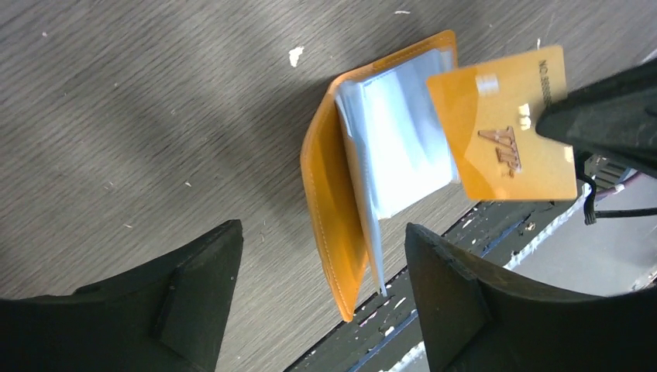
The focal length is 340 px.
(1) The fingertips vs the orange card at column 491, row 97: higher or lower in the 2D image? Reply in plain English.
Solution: In the 2D image, the fingertips appear lower than the orange card at column 491, row 97.
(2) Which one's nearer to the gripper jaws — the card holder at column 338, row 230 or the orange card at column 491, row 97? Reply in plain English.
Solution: Go with the card holder.
